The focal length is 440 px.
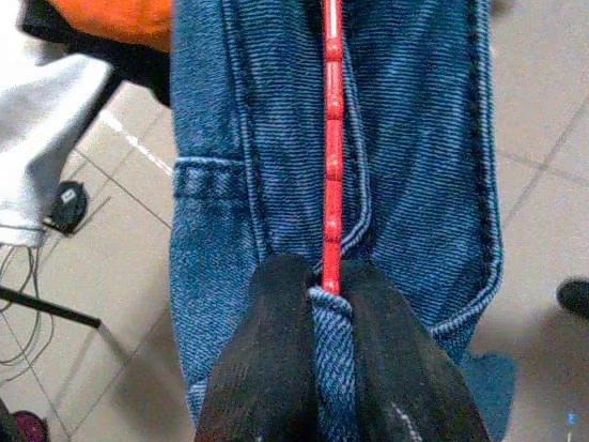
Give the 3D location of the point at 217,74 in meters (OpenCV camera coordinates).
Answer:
(-0.019, -0.037, 0.109)

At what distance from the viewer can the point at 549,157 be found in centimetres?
80.7

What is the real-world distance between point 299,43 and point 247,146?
28 mm

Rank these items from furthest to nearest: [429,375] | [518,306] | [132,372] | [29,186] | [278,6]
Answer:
[132,372], [518,306], [29,186], [278,6], [429,375]

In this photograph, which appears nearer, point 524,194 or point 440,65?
point 440,65

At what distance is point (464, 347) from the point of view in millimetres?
107

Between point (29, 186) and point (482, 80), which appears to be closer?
point (482, 80)

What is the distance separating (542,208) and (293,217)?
0.80m

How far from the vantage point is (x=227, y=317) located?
0.11 meters

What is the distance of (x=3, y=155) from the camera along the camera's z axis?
0.27 m

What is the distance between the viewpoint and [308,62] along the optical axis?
0.351ft

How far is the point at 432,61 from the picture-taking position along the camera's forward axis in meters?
0.11

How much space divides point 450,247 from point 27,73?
0.29 m

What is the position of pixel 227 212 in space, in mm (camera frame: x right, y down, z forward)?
(-17, -2, 109)

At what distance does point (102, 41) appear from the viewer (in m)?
0.29

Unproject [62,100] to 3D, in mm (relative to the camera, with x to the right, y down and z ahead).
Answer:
(-154, -80, 283)

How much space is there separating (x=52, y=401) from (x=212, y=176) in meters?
1.17

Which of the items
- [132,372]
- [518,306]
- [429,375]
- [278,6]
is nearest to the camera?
[429,375]

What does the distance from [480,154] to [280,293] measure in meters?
0.06

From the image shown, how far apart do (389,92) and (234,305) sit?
0.07m

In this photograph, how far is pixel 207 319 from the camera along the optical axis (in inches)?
4.36

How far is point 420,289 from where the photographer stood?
106 mm

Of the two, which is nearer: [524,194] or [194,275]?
[194,275]
